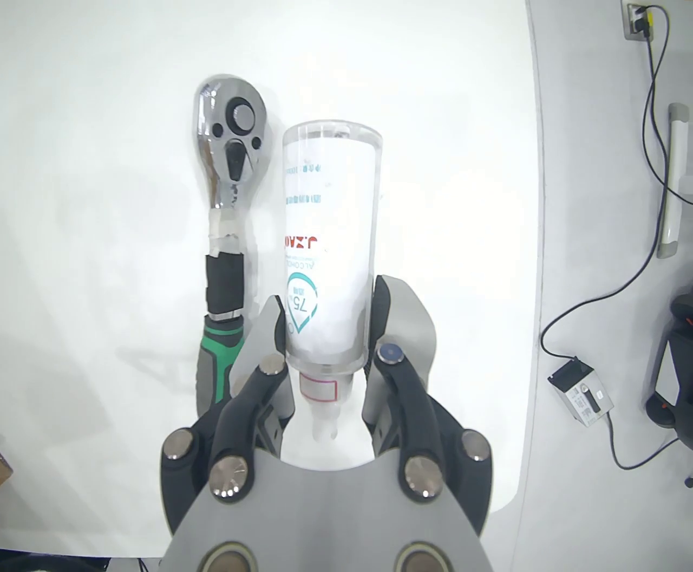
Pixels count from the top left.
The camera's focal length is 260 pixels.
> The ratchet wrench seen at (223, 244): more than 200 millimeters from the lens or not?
no
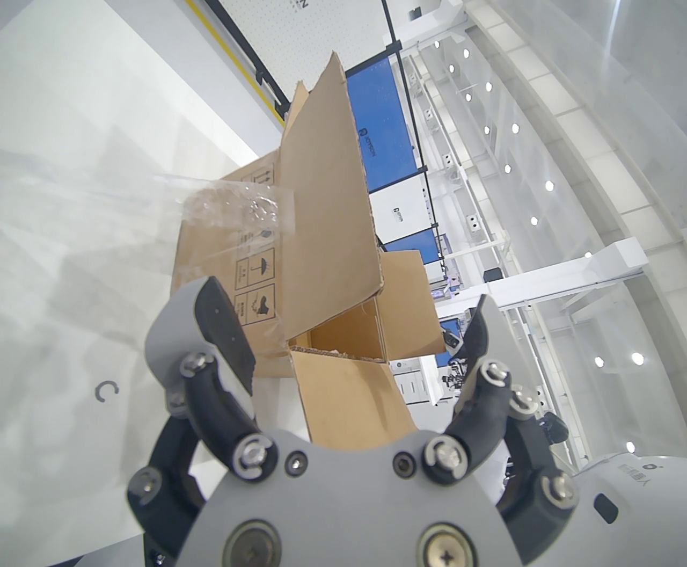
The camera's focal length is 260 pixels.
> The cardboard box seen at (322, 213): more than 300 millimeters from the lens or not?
no
